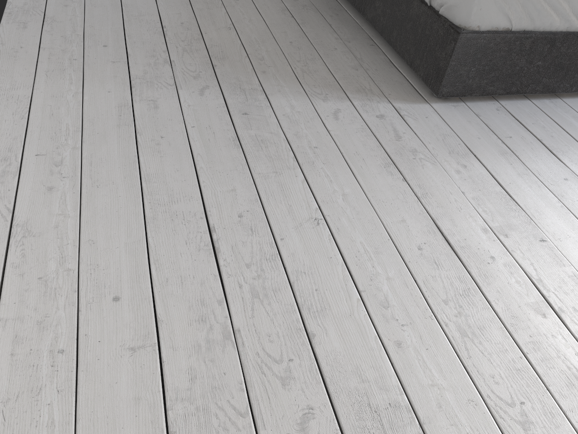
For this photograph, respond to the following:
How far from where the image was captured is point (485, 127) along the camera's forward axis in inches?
80.8

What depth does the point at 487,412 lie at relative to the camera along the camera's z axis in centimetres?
112

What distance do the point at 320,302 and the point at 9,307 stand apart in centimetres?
74

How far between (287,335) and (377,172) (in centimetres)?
76

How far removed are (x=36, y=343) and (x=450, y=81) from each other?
1.77m

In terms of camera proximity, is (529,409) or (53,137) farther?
(53,137)

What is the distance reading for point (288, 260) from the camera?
4.53ft

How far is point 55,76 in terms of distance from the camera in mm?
1937

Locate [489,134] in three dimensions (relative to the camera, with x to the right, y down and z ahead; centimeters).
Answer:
(81, -33, 202)

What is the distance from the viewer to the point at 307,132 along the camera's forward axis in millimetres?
1863

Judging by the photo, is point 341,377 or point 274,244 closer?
point 341,377

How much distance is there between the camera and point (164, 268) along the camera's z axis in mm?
1307

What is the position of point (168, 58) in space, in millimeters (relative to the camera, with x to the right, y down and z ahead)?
(-519, -674, 2154)

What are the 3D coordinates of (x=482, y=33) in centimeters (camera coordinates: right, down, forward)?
(76, -71, 196)

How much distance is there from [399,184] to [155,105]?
94 centimetres

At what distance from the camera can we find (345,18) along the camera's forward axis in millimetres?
2744

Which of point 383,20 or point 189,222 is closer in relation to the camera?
point 189,222

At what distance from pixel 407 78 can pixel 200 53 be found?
94 cm

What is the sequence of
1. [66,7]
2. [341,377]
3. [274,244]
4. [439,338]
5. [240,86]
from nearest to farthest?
1. [341,377]
2. [439,338]
3. [274,244]
4. [240,86]
5. [66,7]

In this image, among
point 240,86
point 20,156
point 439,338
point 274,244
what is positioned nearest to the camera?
point 439,338

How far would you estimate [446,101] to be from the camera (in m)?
2.18

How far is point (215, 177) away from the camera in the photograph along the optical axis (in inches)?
63.1

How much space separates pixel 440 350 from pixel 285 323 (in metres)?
0.38
